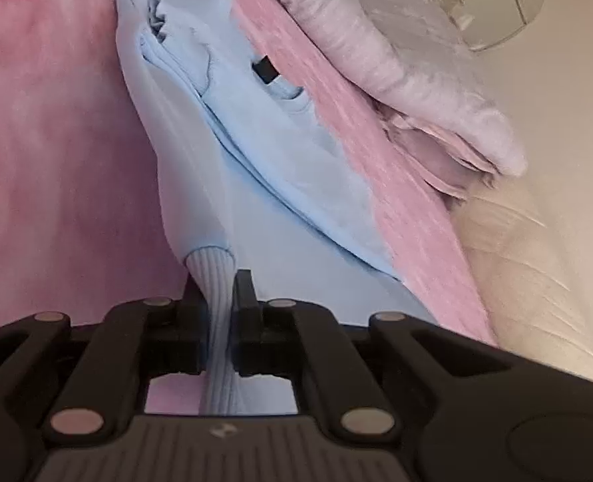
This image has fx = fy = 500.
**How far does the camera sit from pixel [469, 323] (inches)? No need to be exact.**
Roughly 40in

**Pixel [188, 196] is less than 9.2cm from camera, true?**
No

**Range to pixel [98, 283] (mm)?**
Roughly 212mm

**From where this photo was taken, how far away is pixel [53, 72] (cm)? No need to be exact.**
Roughly 24cm

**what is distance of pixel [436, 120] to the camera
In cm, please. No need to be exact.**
Roughly 110cm

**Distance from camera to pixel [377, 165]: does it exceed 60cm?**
Yes

